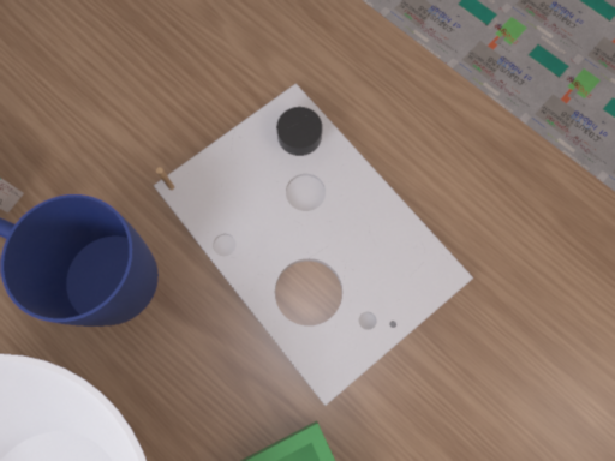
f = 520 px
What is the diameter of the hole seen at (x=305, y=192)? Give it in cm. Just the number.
2.9
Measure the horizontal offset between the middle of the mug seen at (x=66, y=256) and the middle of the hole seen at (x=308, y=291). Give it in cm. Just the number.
14.1
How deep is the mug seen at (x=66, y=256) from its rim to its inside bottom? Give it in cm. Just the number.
7.1
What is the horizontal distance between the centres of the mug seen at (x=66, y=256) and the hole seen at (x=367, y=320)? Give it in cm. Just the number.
18.3
